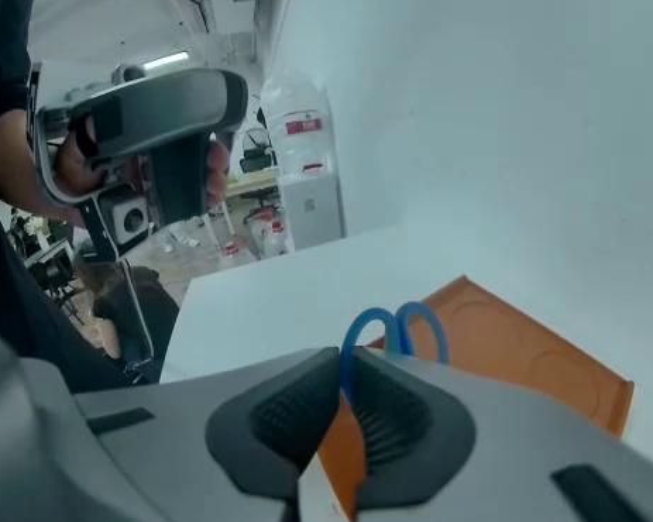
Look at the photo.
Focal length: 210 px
**Which object has the greater depth, the point at 415,227 or the point at 504,332?**
The point at 415,227 is farther.

**What distance is the point at 429,100 from the camera at in inches?**
The depth is 13.7 inches.

**Answer this for the image: the point at 199,81 closer to the camera than the point at 420,237? Reply YES or NO.**
YES

**From where this photo was taken, how far away is the point at 303,237 in inches?**
I'd estimate 42.3 inches.

**Is the camera more than 10 inches away from the point at 391,58? Reply YES or NO.**
YES

